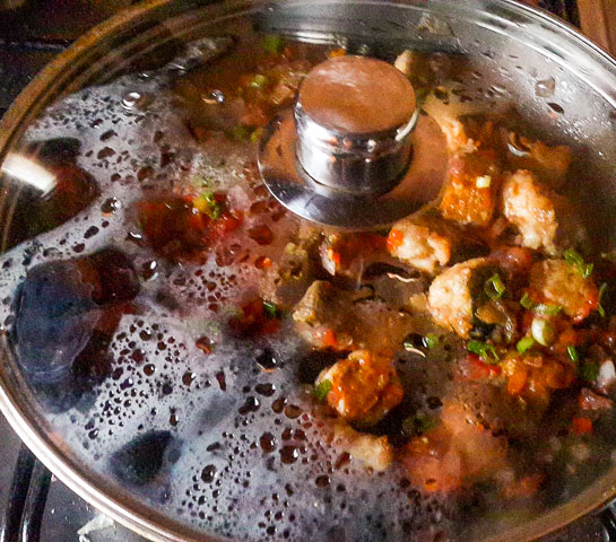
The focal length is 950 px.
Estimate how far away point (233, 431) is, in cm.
32.3
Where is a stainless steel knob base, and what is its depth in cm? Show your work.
Location: (340, 200)
Edges: (261, 173), (442, 182)
Span in the image = √((442 − 261)² + (182 − 173)²) = 181 px
True span ≈ 6.8 cm
Depth = focal length × true span ÷ span in the image = 950 × 6.8 ÷ 181 = 35.7 cm
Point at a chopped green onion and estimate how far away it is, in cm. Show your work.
Location: (419, 425)
Edges: (402, 428), (437, 420)
Span in the image = √((437 − 402)² + (428 − 420)²) = 36 px
True span ≈ 1.2 cm
Depth = focal length × true span ÷ span in the image = 950 × 1.2 ÷ 36 = 31.7 cm
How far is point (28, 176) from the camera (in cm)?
36.5
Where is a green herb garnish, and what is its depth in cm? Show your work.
Location: (599, 300)
Edges: (601, 317), (604, 282)
Span in the image = √((604 − 601)² + (317 − 282)²) = 35 px
True span ≈ 1.3 cm
Depth = focal length × true span ÷ span in the image = 950 × 1.3 ÷ 35 = 35.3 cm
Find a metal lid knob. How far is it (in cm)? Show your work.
Location: (354, 146)
Edges: (259, 155), (442, 139)
Span in the image = √((442 − 259)² + (155 − 139)²) = 184 px
True span ≈ 6.6 cm
Depth = focal length × true span ÷ span in the image = 950 × 6.6 ÷ 184 = 34.1 cm
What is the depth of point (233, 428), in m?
0.324
